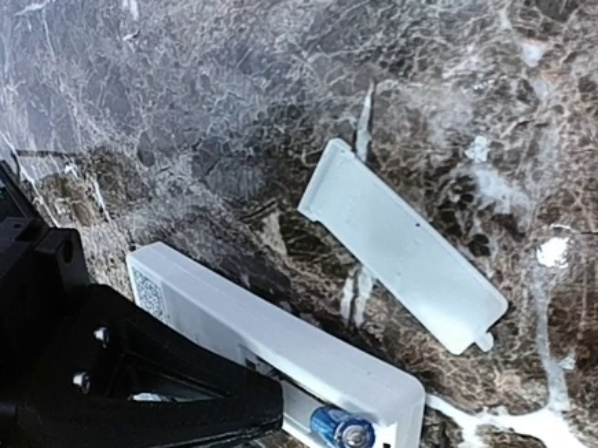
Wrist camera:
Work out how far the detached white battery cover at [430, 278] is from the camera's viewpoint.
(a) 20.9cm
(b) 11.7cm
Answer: b
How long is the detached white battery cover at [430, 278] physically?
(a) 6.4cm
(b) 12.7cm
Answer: a
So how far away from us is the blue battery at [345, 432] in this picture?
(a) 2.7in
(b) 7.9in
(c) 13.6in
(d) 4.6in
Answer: d
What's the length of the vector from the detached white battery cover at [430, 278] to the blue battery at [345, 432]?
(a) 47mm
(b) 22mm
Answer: a
